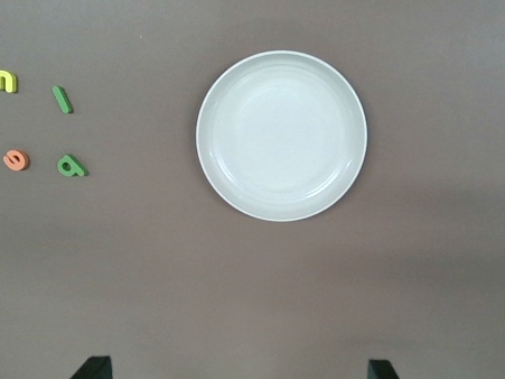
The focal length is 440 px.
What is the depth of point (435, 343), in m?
0.593
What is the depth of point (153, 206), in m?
0.556
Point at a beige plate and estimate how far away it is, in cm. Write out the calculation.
Location: (280, 135)
Endpoints: (196, 136), (366, 136)
Size in the image = 366 - 196 = 170 px
Physical size: about 19.7 cm
Depth = focal length * physical size / size in the image = 440 * 19.7 / 170 = 51.0 cm
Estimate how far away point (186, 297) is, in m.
0.590
